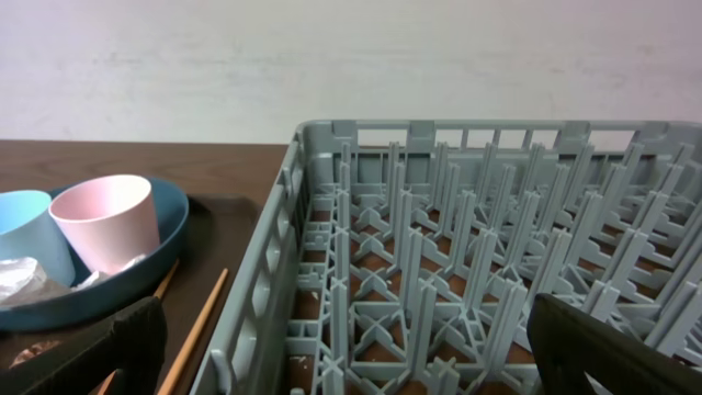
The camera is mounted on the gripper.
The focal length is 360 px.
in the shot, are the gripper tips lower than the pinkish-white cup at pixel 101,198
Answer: yes
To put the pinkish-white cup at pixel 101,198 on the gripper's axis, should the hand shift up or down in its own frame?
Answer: down
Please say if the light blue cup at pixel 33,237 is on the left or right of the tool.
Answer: left
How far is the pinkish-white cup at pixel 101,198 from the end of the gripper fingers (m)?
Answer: 0.317 m
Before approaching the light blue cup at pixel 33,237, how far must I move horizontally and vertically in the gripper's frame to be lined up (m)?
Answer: left: 0.247 m and down: 0.073 m
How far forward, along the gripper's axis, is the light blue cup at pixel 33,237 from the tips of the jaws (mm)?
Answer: 163 mm
